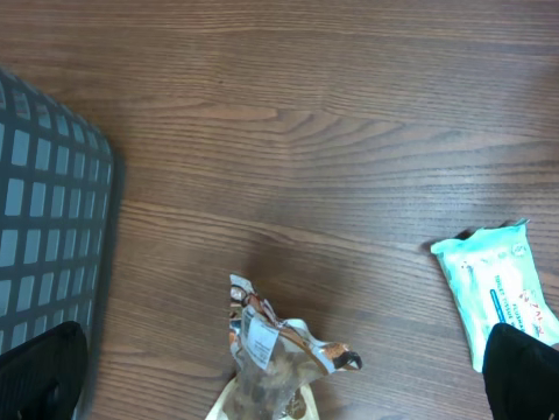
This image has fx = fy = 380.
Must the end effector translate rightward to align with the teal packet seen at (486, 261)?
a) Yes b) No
a
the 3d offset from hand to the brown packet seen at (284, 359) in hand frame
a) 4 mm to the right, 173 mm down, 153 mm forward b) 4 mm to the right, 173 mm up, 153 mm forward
a
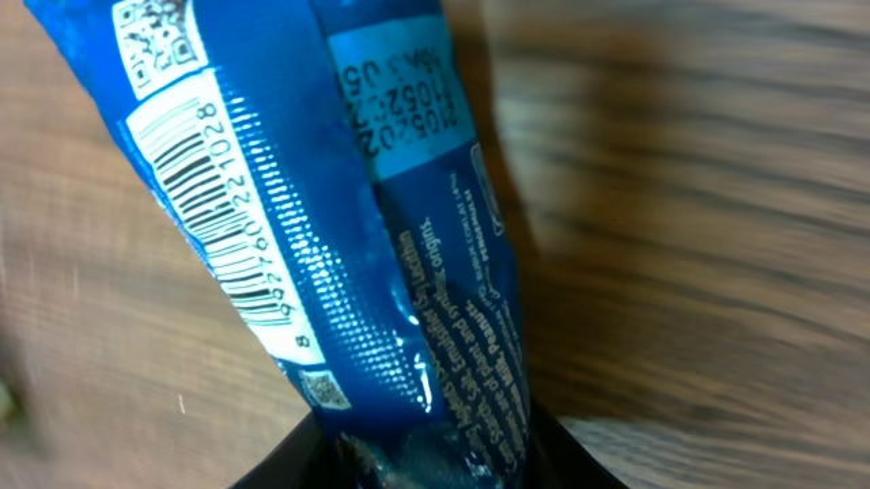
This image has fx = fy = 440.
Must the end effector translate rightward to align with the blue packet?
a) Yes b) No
b
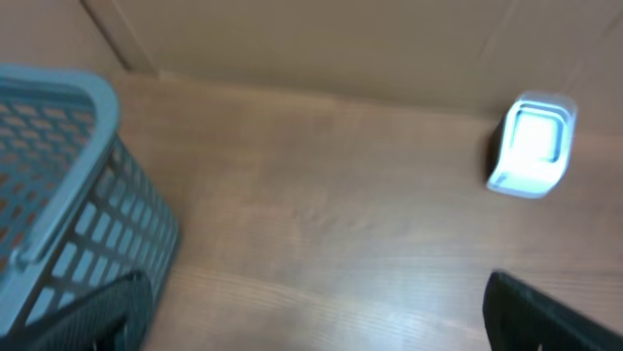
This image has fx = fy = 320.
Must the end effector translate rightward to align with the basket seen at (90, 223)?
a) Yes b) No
b
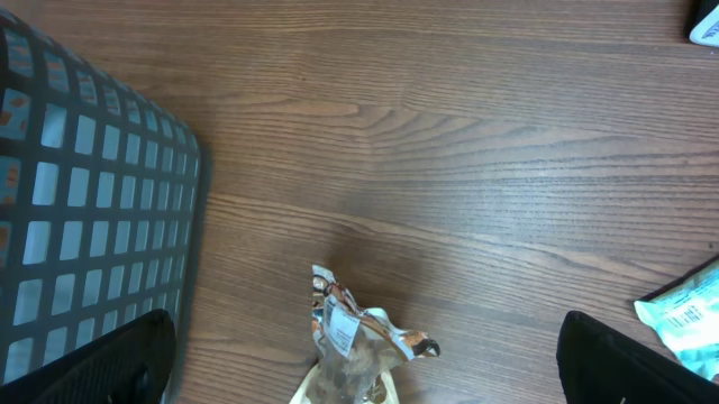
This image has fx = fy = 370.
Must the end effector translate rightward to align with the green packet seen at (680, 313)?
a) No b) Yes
b
